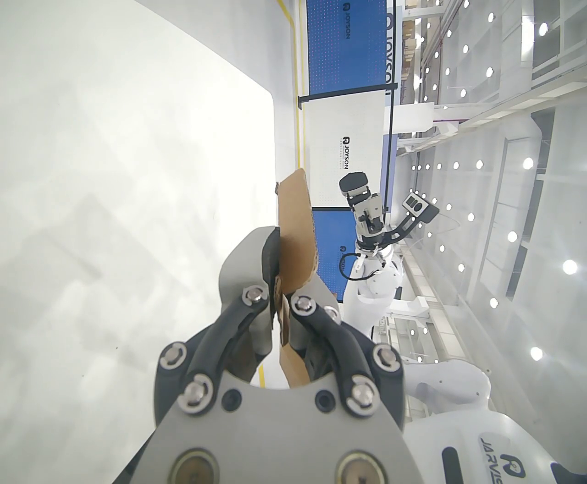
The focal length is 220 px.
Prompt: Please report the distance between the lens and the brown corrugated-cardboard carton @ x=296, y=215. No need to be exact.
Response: Maybe 12 centimetres.

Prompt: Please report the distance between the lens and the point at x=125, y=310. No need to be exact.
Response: Maybe 28 centimetres.

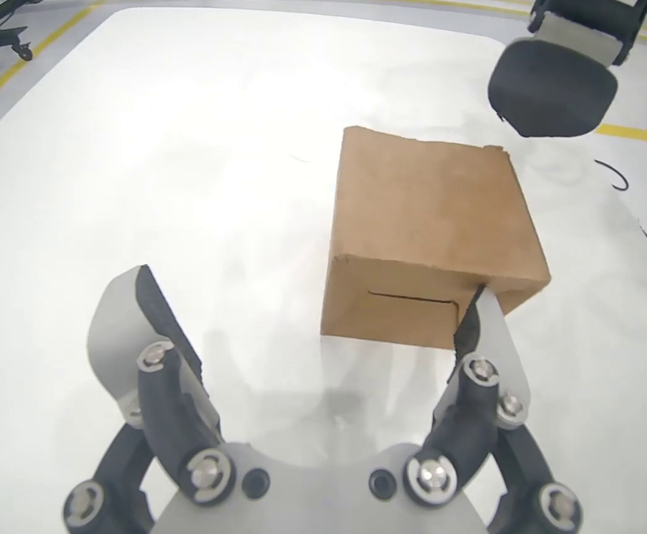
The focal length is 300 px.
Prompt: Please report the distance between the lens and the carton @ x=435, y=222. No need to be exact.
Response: Maybe 11 centimetres.

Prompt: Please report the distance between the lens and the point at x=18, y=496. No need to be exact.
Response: Maybe 12 centimetres.

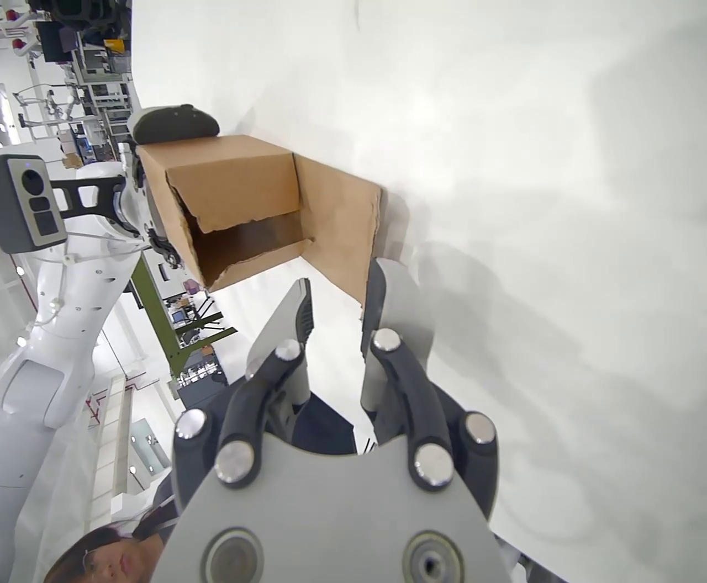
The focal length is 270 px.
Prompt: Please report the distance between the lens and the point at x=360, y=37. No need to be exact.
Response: Maybe 10 centimetres.

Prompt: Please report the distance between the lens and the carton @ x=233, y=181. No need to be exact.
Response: Maybe 15 centimetres.

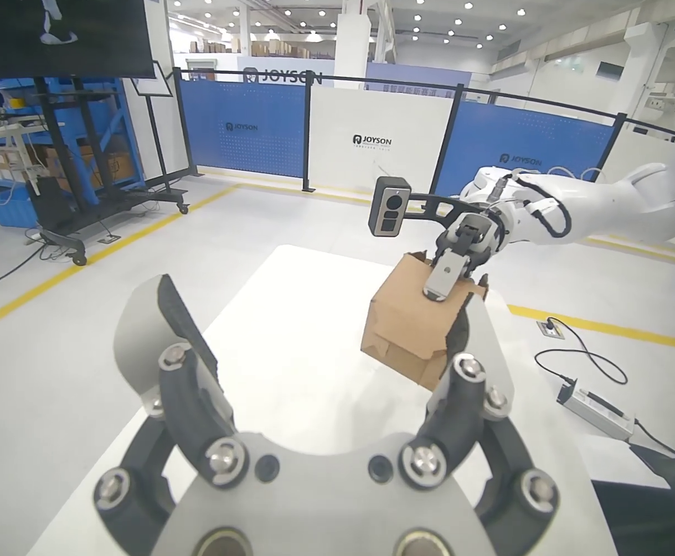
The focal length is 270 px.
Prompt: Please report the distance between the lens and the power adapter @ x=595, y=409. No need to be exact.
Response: Maybe 100 centimetres.

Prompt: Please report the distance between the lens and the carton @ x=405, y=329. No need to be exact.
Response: Maybe 22 centimetres.

